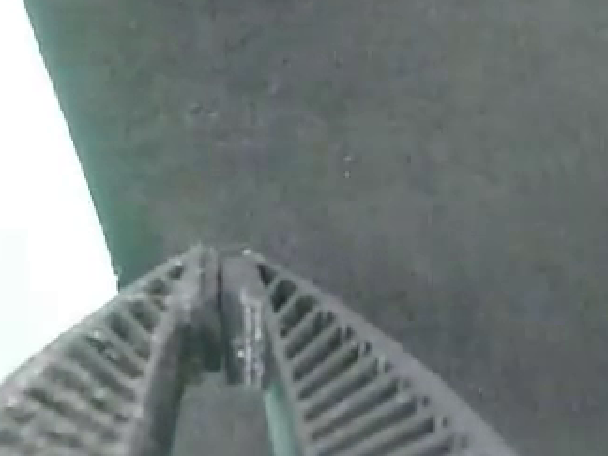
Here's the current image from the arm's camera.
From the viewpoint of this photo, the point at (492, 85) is 21.1 cm away.
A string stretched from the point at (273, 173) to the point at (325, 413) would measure 10.6 cm.
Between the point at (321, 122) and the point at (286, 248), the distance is 3.3 cm.
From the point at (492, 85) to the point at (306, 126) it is 4.8 cm.
